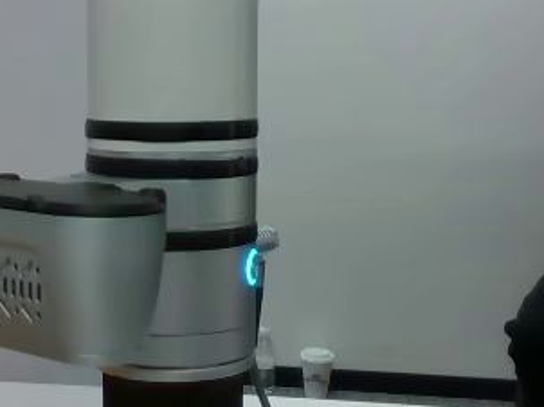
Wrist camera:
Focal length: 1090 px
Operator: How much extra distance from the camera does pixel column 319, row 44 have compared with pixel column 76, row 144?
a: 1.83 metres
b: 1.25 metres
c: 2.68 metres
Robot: a
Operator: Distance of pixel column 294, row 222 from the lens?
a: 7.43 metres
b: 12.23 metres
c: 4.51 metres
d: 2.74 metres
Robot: d
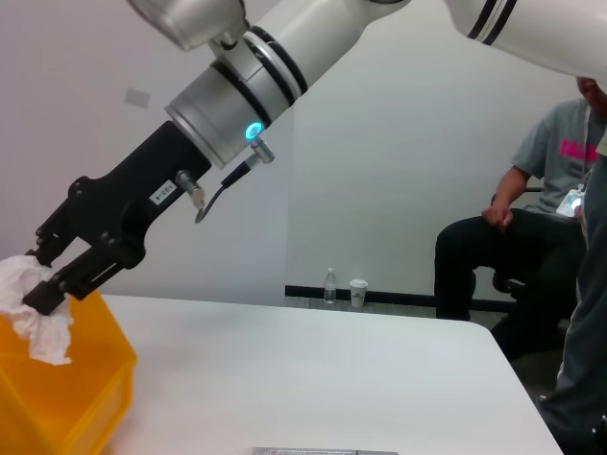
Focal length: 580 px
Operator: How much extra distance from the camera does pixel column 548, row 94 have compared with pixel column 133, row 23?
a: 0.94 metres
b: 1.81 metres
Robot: b
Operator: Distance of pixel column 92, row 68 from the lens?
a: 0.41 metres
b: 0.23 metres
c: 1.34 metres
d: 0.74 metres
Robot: d
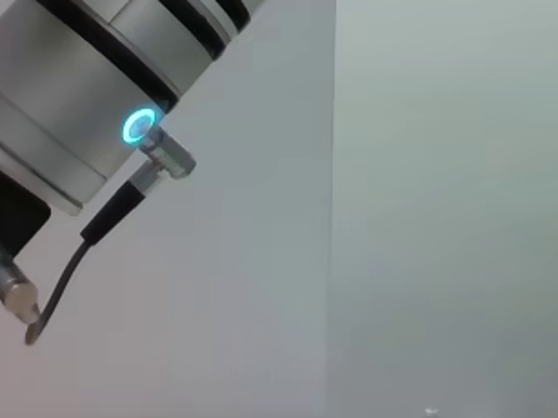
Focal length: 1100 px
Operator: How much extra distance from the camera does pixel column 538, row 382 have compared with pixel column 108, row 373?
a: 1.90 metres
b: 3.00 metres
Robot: a
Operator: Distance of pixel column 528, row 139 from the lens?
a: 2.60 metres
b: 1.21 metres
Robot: a
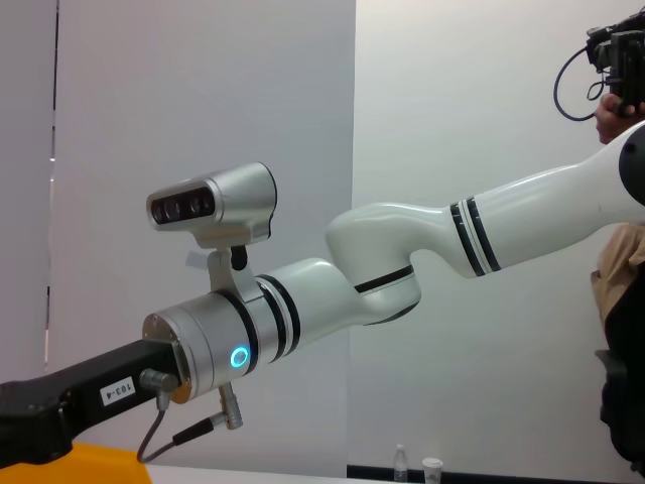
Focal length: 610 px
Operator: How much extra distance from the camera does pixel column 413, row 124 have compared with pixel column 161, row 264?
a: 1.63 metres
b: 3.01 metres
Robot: a
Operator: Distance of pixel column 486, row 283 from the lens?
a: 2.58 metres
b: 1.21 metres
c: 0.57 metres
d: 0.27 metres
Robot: a
